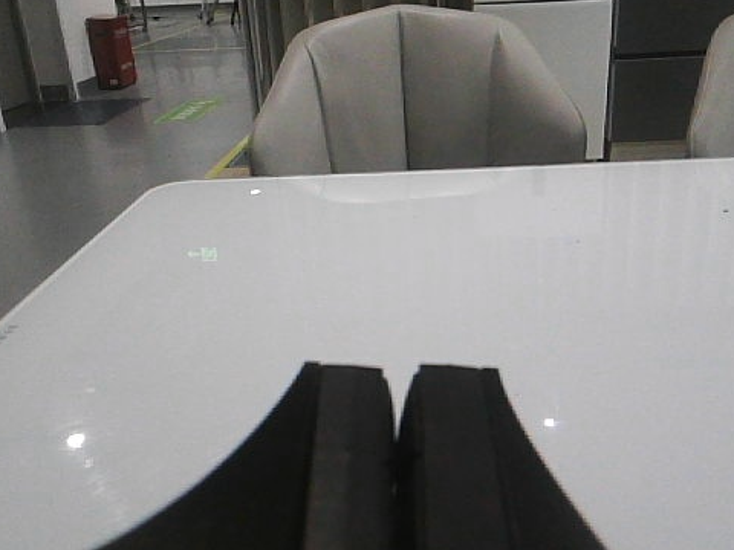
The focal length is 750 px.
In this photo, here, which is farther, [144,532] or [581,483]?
[581,483]

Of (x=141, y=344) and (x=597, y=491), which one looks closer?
(x=597, y=491)

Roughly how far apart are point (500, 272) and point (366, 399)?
0.53m

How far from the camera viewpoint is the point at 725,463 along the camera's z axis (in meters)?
0.38

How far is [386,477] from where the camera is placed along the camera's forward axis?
88 mm

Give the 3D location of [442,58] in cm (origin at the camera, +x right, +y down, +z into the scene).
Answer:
(11.4, -32.6, 111.8)

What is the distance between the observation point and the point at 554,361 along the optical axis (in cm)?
48.6

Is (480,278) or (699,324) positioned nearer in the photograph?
(699,324)

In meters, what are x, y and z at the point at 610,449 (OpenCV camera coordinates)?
(0.130, 0.093, 0.399)

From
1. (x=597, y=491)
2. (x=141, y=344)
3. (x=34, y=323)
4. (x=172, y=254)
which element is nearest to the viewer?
(x=597, y=491)

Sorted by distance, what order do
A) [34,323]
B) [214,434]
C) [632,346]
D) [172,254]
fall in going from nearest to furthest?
[214,434] < [632,346] < [34,323] < [172,254]

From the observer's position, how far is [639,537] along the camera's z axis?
34.2 cm

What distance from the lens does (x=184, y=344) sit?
1.798 ft

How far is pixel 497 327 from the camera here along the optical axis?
0.53m

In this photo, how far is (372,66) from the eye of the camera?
3.685ft

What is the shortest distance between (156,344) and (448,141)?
69.1cm

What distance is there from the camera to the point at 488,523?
7.9 cm

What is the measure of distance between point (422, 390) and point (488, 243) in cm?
58.3

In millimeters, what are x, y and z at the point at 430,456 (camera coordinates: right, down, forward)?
(8, 22, 91)

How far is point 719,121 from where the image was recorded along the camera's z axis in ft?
3.12

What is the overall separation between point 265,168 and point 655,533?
788 millimetres

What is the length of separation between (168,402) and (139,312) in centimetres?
14.6

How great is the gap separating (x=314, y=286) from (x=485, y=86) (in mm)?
599
